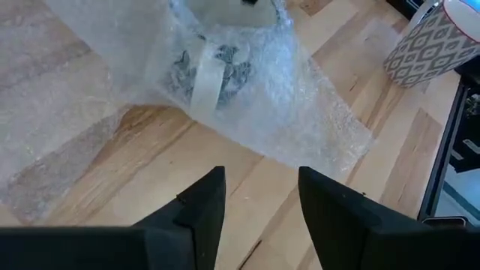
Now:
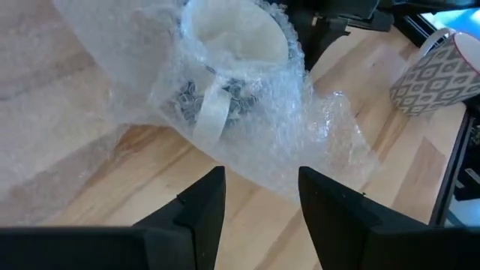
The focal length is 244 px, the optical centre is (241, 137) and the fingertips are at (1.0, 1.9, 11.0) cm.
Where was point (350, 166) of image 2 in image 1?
[344, 143]
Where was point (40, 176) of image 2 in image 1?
[49, 157]
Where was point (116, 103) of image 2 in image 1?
[114, 86]
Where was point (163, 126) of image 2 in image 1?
[162, 105]
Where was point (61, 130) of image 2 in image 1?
[65, 114]
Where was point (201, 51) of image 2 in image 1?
[192, 20]
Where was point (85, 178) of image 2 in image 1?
[91, 158]
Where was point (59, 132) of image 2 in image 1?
[63, 115]
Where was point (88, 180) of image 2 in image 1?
[94, 159]
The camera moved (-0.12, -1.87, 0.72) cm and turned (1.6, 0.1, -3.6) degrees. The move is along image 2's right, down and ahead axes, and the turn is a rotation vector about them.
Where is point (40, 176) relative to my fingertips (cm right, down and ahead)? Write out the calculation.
Match in image 1: (49, 157)
Lens distortion: small
Corrected for the turn = (49, 157) rotated by (-1.6, -0.1, 3.6) degrees = (47, 152)
Shift in y = 152 - 176 = -24 px
Pixels from centre = 152 - 137 = 15 px
Depth = (focal length * move down - pixels from centre * move ahead) / shift = (244 * (-1.87) - 15 * 0.72) / (-24) = (-456.28 - 10.8) / (-24) = -467.08 / (-24) = 19.5 cm
Right of the camera ~ -16.3 cm
Down from the camera ~ 3.2 cm
Offset = (right, down, depth) - fingertips = (-16.3, 3.2, 19.5) - (1.0, 1.9, 11.0) = (-17.3, 1.3, 8.5) cm
Between the fingers? no
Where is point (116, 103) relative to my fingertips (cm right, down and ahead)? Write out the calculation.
Match in image 1: (114, 86)
Lens distortion: small
Corrected for the turn = (114, 86) rotated by (-1.6, -0.1, 3.6) degrees = (117, 85)
Shift in y = 85 - 103 = -18 px
Pixels from centre = 85 - 137 = -52 px
Depth = (focal length * move down - pixels from centre * move ahead) / shift = (244 * (-1.87) - (-52) * 0.72) / (-18) = (-456.28 - (-37.44)) / (-18) = -418.84 / (-18) = 23.3 cm
Right of the camera ~ -12.1 cm
Down from the camera ~ -3.3 cm
Offset = (right, down, depth) - fingertips = (-12.1, -3.3, 23.3) - (1.0, 1.9, 11.0) = (-13.1, -5.2, 12.3) cm
Between the fingers? no
